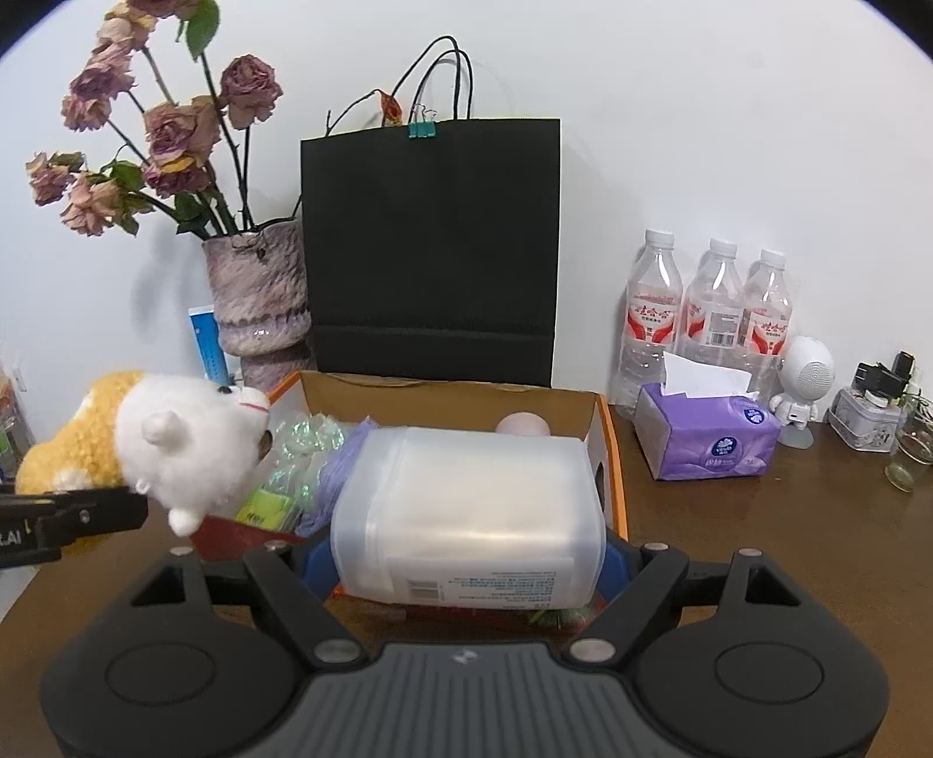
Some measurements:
- width of the jug in scene: 74 mm
